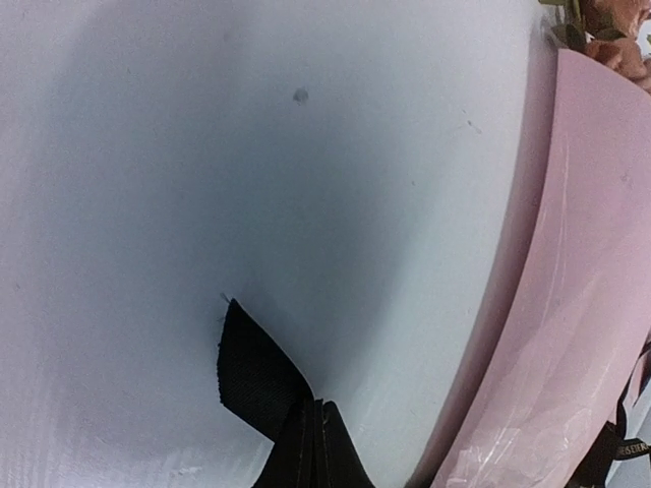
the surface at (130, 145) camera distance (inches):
2.9
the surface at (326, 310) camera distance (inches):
3.9
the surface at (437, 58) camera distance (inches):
4.0
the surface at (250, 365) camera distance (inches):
3.5
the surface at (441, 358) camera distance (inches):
4.7
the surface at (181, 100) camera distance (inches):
3.0
